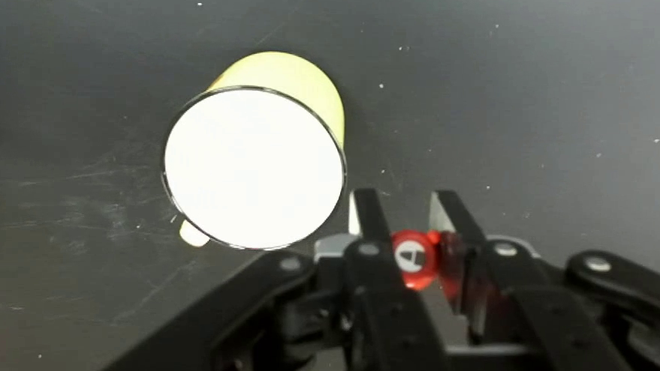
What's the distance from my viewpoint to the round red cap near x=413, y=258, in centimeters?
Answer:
16 centimeters
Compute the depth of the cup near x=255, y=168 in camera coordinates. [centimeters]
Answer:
28 centimeters
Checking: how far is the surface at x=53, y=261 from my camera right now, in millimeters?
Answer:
441 millimeters
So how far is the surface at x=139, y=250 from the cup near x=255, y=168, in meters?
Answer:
0.19 meters
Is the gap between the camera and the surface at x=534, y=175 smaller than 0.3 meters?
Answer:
nope
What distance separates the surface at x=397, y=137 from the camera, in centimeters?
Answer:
37 centimeters
